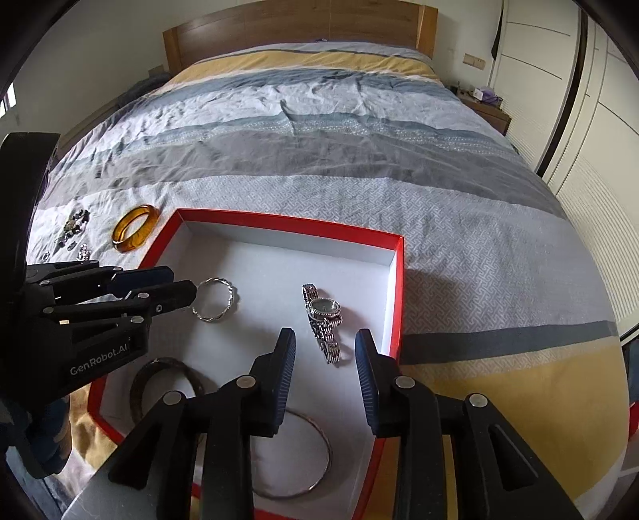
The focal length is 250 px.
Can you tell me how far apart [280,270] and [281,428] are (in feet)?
0.405

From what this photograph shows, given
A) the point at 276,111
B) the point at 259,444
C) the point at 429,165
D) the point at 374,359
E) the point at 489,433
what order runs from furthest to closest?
the point at 276,111
the point at 429,165
the point at 259,444
the point at 374,359
the point at 489,433

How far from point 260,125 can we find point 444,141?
1.115 feet

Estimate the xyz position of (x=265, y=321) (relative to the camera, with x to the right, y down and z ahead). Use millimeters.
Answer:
(-45, 37, 180)

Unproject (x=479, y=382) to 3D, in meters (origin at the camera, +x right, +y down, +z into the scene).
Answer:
(0.113, 0.081, 0.143)

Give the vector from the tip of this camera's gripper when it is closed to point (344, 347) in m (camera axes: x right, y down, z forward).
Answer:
(0.012, 0.016, 0.039)

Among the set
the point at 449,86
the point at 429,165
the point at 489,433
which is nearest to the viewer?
the point at 489,433

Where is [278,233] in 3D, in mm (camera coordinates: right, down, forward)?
(-39, -32, 199)

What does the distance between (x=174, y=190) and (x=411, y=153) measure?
1.112ft

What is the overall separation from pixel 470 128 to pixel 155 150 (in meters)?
0.695

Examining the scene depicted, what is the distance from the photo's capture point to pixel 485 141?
387 mm

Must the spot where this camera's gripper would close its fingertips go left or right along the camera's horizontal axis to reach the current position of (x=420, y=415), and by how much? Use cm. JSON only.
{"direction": "right", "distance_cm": 2.6}

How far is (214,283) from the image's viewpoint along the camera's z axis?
0.197 meters

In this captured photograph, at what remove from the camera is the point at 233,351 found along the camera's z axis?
0.546 ft

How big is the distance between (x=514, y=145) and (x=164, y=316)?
172.1 centimetres

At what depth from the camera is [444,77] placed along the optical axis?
3.707 ft

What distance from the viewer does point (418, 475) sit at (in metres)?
0.038

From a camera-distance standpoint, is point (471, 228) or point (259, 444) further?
point (471, 228)

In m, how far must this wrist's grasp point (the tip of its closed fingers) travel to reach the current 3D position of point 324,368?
0.043

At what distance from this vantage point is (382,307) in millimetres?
183

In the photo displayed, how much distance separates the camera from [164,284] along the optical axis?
136mm

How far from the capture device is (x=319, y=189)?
25.7 cm

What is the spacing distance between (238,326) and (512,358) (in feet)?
0.731

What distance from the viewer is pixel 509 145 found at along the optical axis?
0.416 metres

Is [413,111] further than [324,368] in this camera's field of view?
Yes

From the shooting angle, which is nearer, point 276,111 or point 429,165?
point 429,165

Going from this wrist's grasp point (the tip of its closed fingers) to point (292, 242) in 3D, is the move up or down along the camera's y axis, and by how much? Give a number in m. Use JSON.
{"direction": "up", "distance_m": 0.062}
